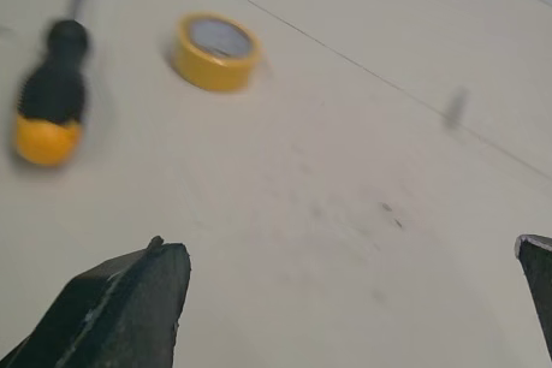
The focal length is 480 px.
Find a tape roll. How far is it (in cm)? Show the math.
Position in the image: (218, 49)
Edge pixels: (177, 36), (251, 70)
Size in the image = √((251 − 177)² + (70 − 36)²) = 81 px
Physical size ≈ 4.4 cm
Depth = focal length × physical size ÷ size in the image = 480 × 4.4 ÷ 81 = 26.1 cm
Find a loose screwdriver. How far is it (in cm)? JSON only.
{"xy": [51, 95], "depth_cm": 19.2}
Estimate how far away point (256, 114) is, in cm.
26.9
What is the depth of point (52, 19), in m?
0.249
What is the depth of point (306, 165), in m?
0.259
